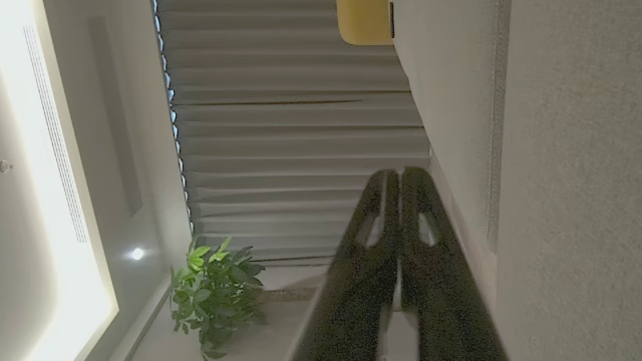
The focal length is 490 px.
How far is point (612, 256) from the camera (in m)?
0.23
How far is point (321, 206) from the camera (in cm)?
434.8
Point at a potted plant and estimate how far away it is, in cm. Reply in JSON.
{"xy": [218, 288], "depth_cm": 359.3}
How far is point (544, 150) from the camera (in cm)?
31.1
